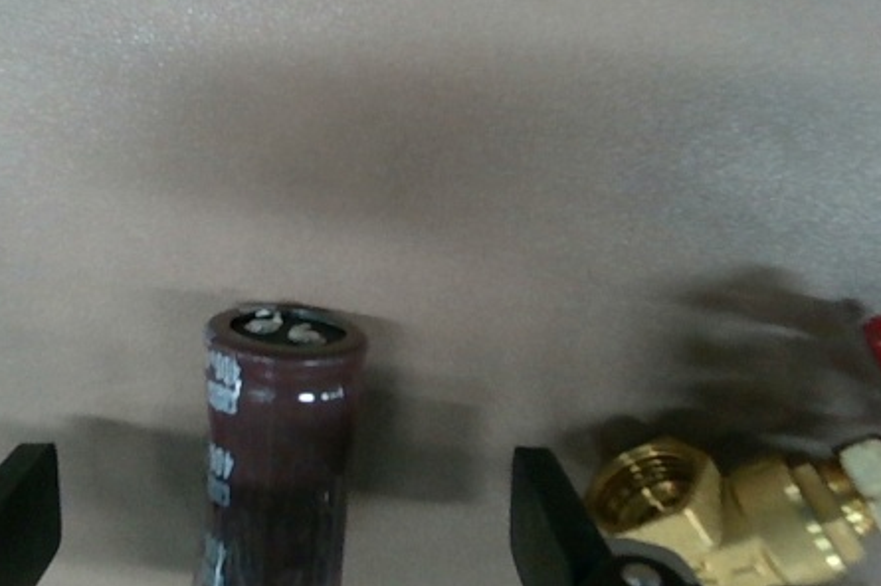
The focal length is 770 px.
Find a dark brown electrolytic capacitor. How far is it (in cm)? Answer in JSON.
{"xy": [280, 489], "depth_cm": 13.1}
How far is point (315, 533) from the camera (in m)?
0.135
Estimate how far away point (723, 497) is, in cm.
13.8
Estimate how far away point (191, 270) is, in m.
0.155
